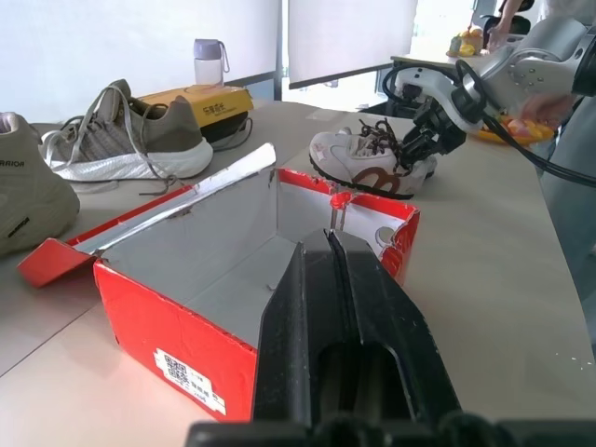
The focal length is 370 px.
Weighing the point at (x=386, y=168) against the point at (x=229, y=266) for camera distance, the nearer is the point at (x=229, y=266).
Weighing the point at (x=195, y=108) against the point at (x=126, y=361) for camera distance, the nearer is the point at (x=126, y=361).
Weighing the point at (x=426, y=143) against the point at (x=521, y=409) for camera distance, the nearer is the point at (x=521, y=409).
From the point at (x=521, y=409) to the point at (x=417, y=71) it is 351 mm.
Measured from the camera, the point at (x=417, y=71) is 420 mm away.
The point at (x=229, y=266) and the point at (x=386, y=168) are 245 mm apart.
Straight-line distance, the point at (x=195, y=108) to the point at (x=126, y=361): 454 mm.
